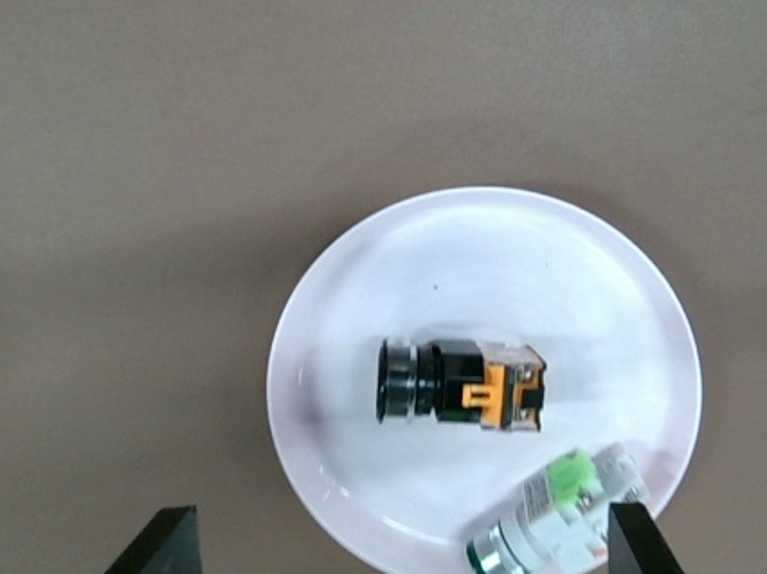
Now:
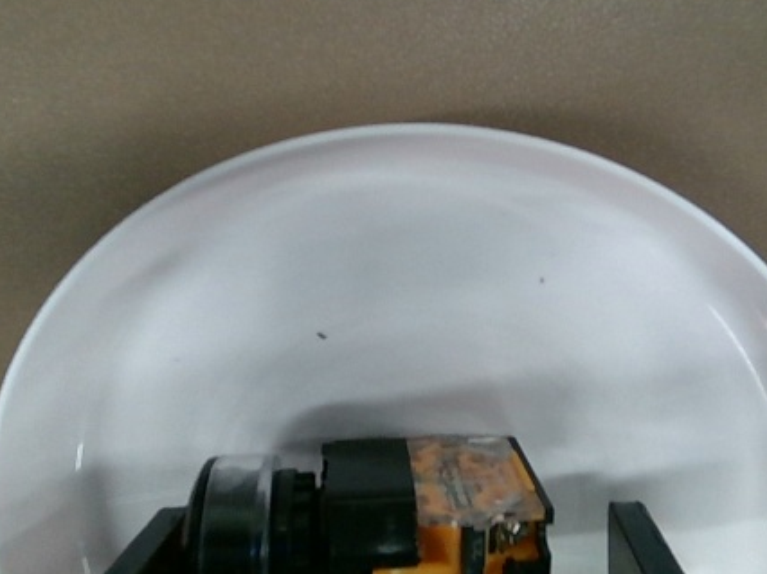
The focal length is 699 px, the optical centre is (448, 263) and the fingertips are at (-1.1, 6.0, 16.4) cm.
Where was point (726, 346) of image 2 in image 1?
[636, 302]
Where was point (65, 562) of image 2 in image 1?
[303, 388]
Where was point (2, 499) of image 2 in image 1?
[282, 354]
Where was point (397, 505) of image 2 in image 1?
[475, 358]
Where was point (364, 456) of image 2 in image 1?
[456, 343]
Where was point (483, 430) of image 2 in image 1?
[513, 340]
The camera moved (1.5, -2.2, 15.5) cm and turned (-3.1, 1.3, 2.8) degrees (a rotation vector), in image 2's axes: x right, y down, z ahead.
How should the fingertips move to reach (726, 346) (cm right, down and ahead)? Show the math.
Match in image 1: (636, 302)
Lens distortion: small
Corrected for the turn = (636, 302) rotated by (3.1, -1.3, -2.8) degrees = (620, 255)
Disparity in x = 620 - 726 = -106 px
Pixels from centre = 620 - 448 = 172 px
Depth = (focal length · move right - pixels from centre · move ahead) / disparity = (699 · 1.5 - 172 · 15.5) / (-106) = (1048.5 - 2666) / (-106) = -1617.5 / (-106) = 15.3 cm
Right of the camera = (x - centre x) · depth / focal length = (726 - 448) · 15.3 / 699 = 6.1 cm
Down from the camera = (y - centre y) · depth / focal length = (346 - 263) · 15.3 / 699 = 1.8 cm
Offset = (right, down, depth) - fingertips = (6.1, 1.8, 15.3) - (-1.1, 6.0, 16.4) = (7.2, -4.2, -1.1) cm
Between the fingers? no
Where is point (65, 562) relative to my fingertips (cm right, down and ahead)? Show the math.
Match in image 1: (303, 388)
Lens distortion: small
Corrected for the turn = (303, 388) rotated by (3.1, -1.3, -2.8) degrees = (293, 357)
Disparity in x = 293 - 65 = 228 px
Pixels from centre = 293 - 448 = -155 px
Depth = (focal length · move right - pixels from centre · move ahead) / disparity = (699 · 1.5 - (-155) · 15.5) / 228 = (1048.5 - (-2402.5)) / 228 = 3451 / 228 = 15.1 cm
Right of the camera = (x - centre x) · depth / focal length = (65 - 448) · 15.1 / 699 = -8.3 cm
Down from the camera = (y - centre y) · depth / focal length = (562 - 263) · 15.1 / 699 = 6.5 cm
Offset = (right, down, depth) - fingertips = (-8.3, 6.5, 15.1) - (-1.1, 6.0, 16.4) = (-7.2, 0.5, -1.3) cm
Between the fingers? no
